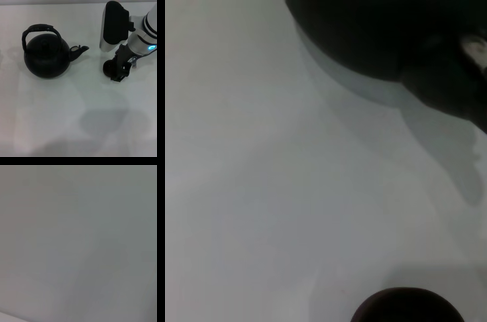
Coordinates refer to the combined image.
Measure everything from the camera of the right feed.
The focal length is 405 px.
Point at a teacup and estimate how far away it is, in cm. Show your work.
Pixel: (407, 306)
Opposite edges: (361, 304), (451, 304)
Size in pixels = 451 - 361 = 90 px
Actual size ≈ 4.4 cm
Distance from the camera = focal length × actual size / size in pixels = 405 × 4.4 / 90 = 19.8 cm
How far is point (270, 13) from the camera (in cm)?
22.1
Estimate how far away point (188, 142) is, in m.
0.200
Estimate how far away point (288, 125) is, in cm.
20.8
